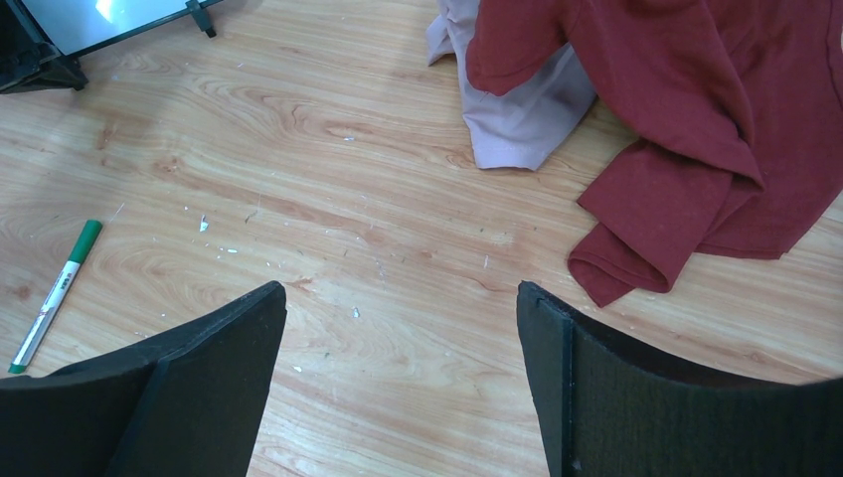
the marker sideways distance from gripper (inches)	11.9 left
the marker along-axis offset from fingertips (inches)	7.1
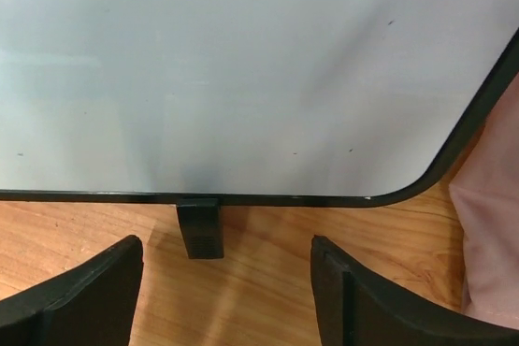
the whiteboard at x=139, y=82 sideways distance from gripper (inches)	0.8 left
